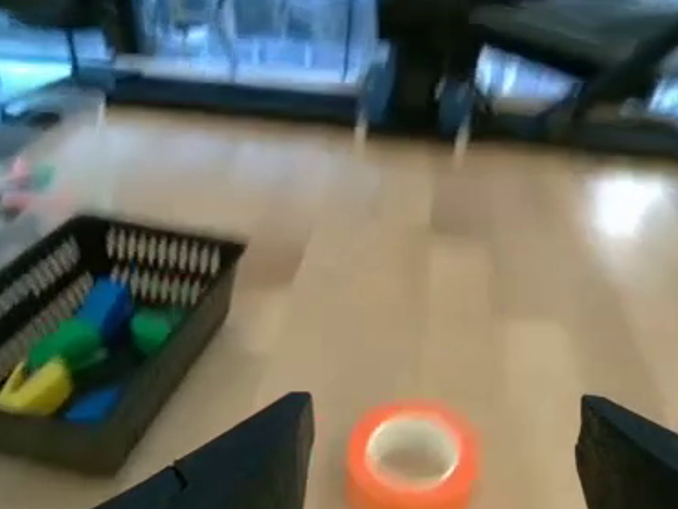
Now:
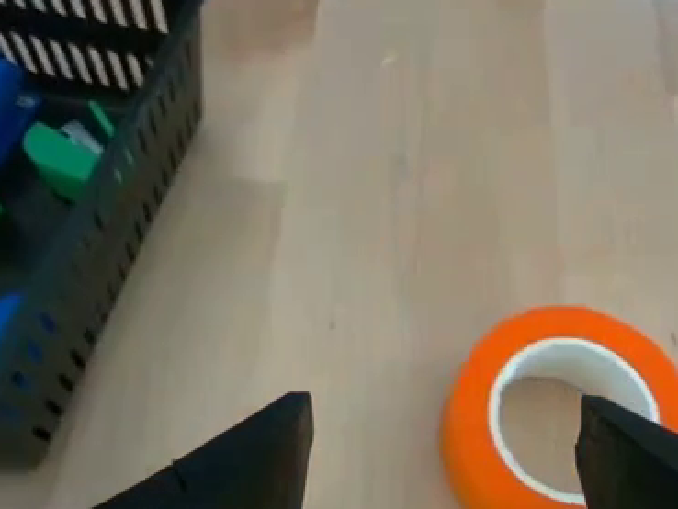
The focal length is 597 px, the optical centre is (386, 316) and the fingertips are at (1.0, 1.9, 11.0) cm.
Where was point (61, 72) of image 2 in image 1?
[152, 294]
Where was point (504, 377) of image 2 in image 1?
[376, 433]
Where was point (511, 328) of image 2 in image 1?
[383, 411]
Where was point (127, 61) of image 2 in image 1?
[191, 288]
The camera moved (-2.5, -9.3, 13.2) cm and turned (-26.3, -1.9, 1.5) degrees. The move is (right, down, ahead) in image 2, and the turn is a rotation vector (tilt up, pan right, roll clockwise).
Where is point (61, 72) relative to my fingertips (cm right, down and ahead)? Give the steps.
In image 1: (152, 294)
Lens distortion: small
Corrected for the turn = (152, 294) rotated by (26.3, 1.9, -1.5) degrees = (141, 3)
Shift in x = 141 - 61 = 80 px
Pixels from centre = 141 - 386 = -245 px
Depth = (focal length * move right - pixels from centre * move ahead) / shift = (597 * (-2.5) - (-245) * 13.2) / 80 = (-1492.5 - (-3234)) / 80 = 1741.5 / 80 = 21.8 cm
Right of the camera: about -12.0 cm
Down from the camera: about -9.0 cm
From the fingertips = (right, down, depth) - fingertips = (-12.0, -9.0, 21.8) - (1.0, 1.9, 11.0) = (-13.0, -10.9, 10.8) cm
Between the fingers? no
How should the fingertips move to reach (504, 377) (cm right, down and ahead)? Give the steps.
In image 1: (376, 433)
Lens distortion: small
Corrected for the turn = (376, 433) rotated by (26.3, 1.9, -1.5) degrees = (396, 154)
Shift in y = 154 - 377 = -223 px
Pixels from centre = 154 - 316 = -162 px
Depth = (focal length * move down - pixels from centre * move ahead) / shift = (597 * (-9.3) - (-162) * 13.2) / (-223) = (-5552.1 - (-2138.4)) / (-223) = -3413.7 / (-223) = 15.3 cm
Right of the camera = (x - centre x) * depth / focal length = (504 - 386) * 15.3 / 597 = 3.0 cm
Down from the camera = (y - centre y) * depth / focal length = (377 - 316) * 15.3 / 597 = 1.6 cm
From the fingertips = (right, down, depth) - fingertips = (3.0, 1.6, 15.3) - (1.0, 1.9, 11.0) = (2.0, -0.3, 4.3) cm
Between the fingers? no
